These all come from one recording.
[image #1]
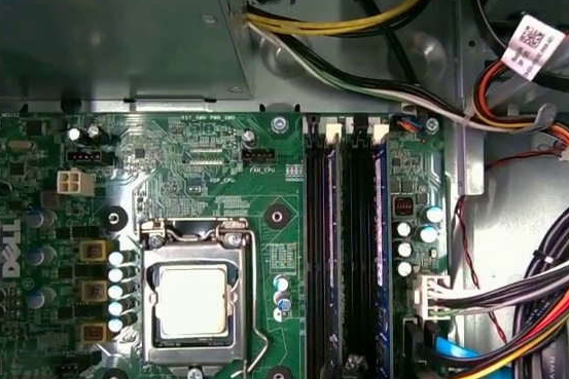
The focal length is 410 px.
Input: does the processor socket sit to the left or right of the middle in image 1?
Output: Left.
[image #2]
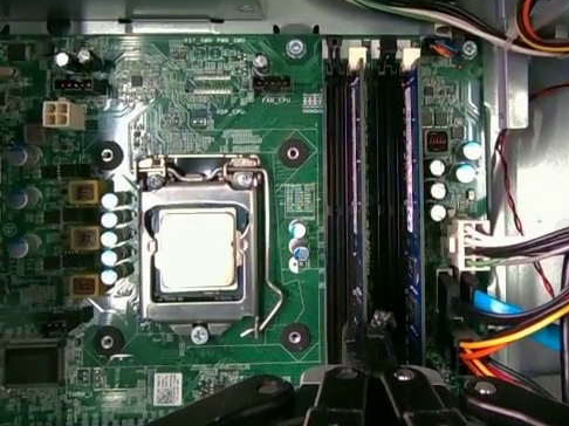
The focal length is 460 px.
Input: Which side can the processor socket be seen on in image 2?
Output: Left.
